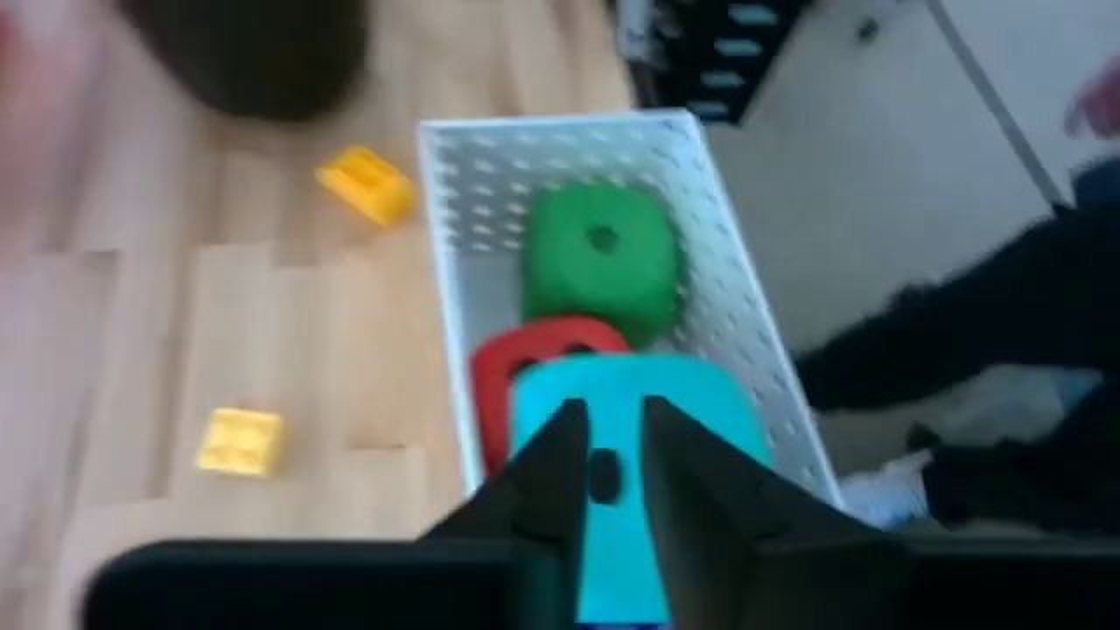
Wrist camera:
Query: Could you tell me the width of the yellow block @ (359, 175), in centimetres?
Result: About 3.6 centimetres
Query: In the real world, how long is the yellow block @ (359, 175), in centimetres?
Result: About 5.8 centimetres
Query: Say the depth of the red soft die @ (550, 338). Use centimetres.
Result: About 26.9 centimetres
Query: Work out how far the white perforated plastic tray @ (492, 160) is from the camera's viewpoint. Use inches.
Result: About 11.7 inches
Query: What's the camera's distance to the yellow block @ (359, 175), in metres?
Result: About 0.373 metres
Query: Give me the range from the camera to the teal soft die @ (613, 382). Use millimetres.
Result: About 177 millimetres
